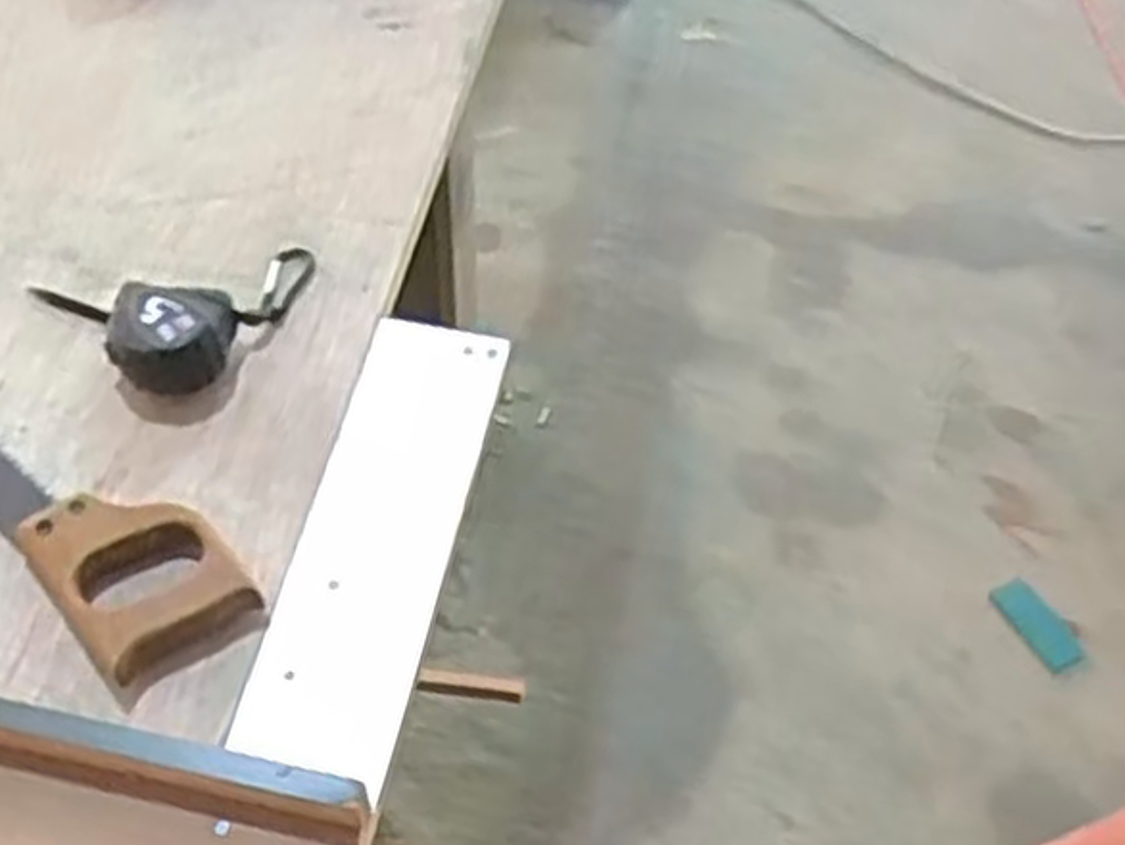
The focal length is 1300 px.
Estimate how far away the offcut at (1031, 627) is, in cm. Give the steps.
Endpoints: (1002, 584), (1079, 668)
True size ≈ 14.1 cm
Apparent size = √((1079 - 1002)² + (668 - 584)²) = 114 px
Depth = focal length · true size / apparent size = 1300 · 14.1 / 114 = 160.8 cm
